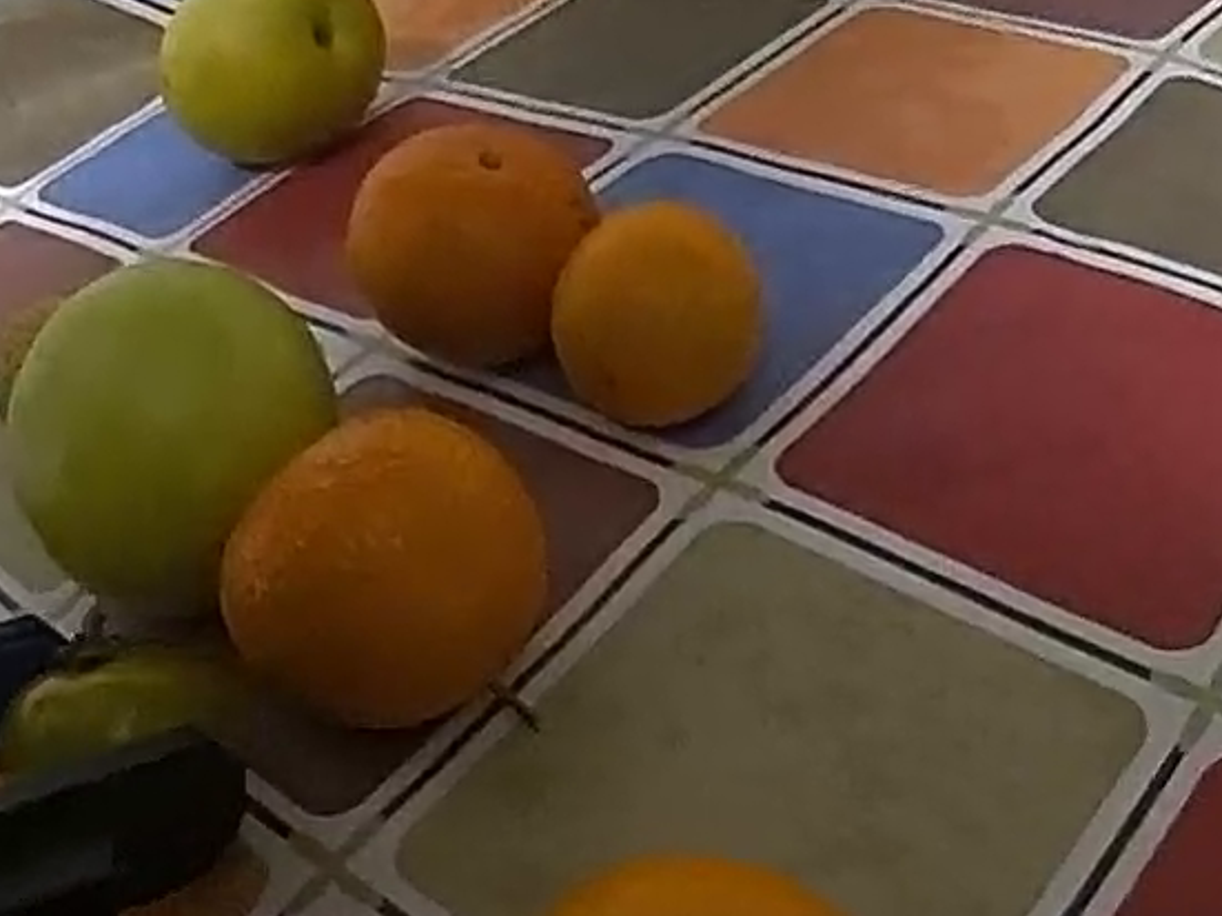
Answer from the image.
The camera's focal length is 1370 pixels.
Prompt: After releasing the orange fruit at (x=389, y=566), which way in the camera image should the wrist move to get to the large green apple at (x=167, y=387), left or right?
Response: left

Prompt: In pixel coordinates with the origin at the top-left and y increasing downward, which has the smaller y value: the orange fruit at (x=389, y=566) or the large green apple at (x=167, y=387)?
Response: the large green apple

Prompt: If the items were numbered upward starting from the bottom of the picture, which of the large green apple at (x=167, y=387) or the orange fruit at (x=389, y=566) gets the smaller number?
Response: the orange fruit

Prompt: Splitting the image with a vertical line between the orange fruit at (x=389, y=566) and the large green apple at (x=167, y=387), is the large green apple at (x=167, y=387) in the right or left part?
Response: left

